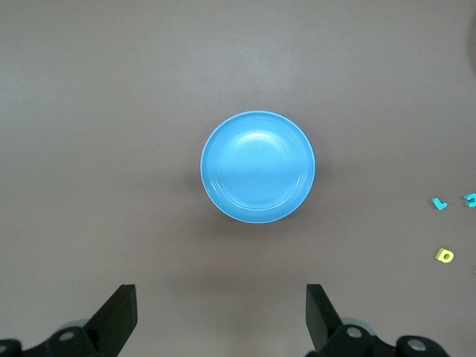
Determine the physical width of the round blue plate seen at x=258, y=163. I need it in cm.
roughly 19.6 centimetres
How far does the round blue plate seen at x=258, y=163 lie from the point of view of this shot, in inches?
That's 20.2 inches.
